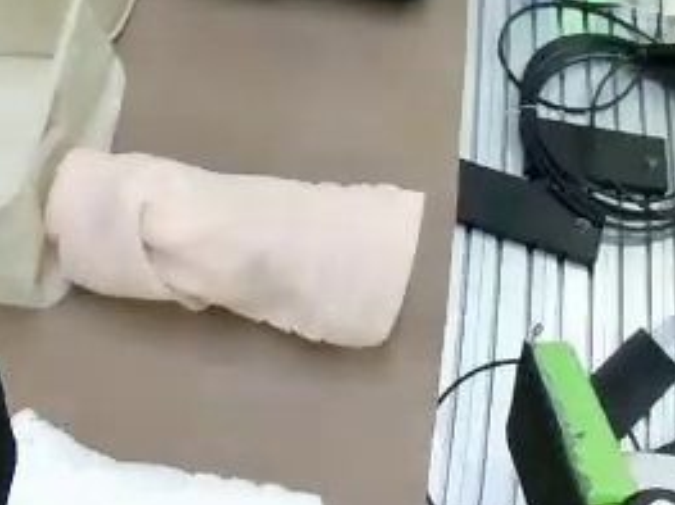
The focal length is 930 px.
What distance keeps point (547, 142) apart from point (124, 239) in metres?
0.47

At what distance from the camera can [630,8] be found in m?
0.98

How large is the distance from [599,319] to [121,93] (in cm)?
46.8

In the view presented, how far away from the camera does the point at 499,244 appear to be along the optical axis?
0.85 metres

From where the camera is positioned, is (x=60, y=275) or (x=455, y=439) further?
(x=455, y=439)

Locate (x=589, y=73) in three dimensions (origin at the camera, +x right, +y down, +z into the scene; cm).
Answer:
(26.7, -18.2, 94.3)

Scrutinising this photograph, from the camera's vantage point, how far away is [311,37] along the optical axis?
74.3cm

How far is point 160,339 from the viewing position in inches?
24.64

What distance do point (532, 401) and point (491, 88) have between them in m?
0.82

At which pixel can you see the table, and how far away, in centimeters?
(265, 55), 72.9 centimeters

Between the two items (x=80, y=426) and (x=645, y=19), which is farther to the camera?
(x=645, y=19)

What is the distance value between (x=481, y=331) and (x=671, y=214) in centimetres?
22.5

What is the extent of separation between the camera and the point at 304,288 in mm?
581

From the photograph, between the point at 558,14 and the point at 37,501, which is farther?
the point at 558,14

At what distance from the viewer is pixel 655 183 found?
0.88 m

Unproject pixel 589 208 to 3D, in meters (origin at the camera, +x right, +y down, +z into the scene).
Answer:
(0.238, -0.037, 0.859)

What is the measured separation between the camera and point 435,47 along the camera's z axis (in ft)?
2.48

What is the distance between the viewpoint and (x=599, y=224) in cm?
85.7
